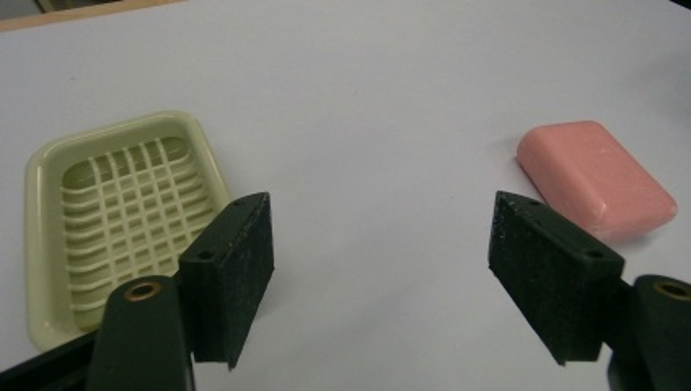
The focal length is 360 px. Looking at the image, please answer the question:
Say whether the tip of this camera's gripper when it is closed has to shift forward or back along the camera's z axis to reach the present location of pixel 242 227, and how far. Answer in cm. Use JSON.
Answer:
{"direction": "back", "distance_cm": 3.3}

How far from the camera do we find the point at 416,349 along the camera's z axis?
0.162m

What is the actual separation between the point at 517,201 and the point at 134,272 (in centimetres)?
15.8

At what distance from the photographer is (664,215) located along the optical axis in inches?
7.27

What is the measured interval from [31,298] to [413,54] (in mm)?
299

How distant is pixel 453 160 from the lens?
0.235 m

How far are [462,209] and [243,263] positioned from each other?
16.2cm

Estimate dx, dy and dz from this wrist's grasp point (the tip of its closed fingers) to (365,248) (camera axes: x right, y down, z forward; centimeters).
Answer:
(0.1, 2.1, 7.8)

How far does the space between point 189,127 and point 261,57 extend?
125 millimetres

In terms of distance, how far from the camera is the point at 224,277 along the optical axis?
68 mm

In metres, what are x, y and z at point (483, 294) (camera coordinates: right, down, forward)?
(0.070, 0.050, 0.180)

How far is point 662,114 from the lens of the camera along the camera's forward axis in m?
0.278

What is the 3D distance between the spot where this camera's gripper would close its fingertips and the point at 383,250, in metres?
0.082

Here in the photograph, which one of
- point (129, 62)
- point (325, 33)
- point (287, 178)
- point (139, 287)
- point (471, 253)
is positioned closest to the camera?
point (139, 287)

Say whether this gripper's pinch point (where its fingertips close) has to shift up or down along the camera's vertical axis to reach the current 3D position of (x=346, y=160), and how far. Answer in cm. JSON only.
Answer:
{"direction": "up", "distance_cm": 3.0}

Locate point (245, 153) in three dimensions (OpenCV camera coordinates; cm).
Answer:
(-6.5, -2.7, 22.8)

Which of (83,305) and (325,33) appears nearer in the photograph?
(83,305)

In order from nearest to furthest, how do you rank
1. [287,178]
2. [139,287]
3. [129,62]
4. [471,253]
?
[139,287] → [471,253] → [287,178] → [129,62]

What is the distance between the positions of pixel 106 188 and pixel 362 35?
24.4 cm

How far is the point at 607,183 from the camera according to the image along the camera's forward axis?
0.192 m

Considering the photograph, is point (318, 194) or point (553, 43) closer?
point (318, 194)

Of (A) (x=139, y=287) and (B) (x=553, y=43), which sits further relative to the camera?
(B) (x=553, y=43)

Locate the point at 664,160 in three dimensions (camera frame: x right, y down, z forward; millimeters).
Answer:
(224, -25, 247)

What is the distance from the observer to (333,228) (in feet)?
0.650

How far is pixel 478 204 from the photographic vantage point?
21.4cm

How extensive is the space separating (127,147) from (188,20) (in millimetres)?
184

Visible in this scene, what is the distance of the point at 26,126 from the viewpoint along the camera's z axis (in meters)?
0.232
